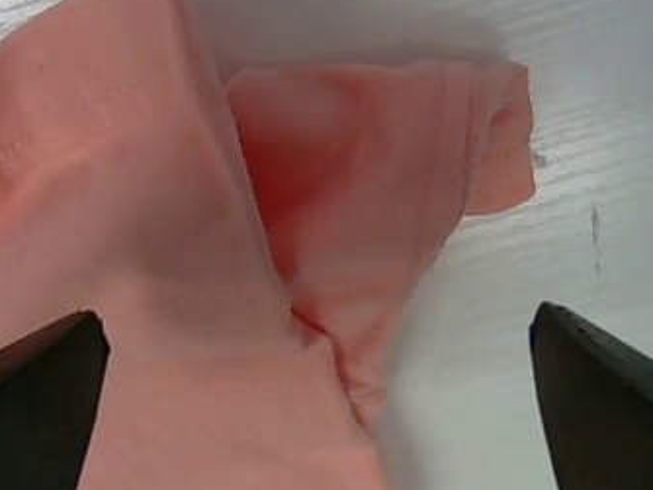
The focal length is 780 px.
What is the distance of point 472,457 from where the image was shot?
232 mm

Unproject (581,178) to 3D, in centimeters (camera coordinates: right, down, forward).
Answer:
(6.5, -1.7, 19.4)

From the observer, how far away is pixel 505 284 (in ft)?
0.68

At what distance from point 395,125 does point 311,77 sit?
0.90 inches

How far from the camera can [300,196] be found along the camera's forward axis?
0.17 meters

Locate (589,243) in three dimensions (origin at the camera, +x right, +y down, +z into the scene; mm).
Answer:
(69, -1, 202)

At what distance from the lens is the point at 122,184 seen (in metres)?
0.17

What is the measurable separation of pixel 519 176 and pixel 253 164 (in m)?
0.06

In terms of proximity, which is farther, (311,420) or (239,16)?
(311,420)

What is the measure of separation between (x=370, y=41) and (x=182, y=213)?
0.06m

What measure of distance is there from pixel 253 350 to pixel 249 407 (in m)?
0.02

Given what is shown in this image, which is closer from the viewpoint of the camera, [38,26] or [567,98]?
[38,26]

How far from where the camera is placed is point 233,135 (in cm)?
16.2

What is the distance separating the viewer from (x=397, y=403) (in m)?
0.22

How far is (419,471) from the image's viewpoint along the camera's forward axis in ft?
0.77

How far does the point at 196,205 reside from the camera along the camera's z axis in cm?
16.8

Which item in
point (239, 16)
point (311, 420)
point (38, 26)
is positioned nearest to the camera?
point (38, 26)

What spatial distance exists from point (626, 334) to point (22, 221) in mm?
160

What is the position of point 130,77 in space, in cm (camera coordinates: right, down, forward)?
(-4.0, -3.4, 15.8)

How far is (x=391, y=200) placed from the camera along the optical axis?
170mm

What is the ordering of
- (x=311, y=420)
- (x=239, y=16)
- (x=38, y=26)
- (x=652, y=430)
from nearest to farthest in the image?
(x=652, y=430) → (x=38, y=26) → (x=239, y=16) → (x=311, y=420)

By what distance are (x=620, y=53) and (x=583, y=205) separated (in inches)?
1.55

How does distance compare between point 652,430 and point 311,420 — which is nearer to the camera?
point 652,430
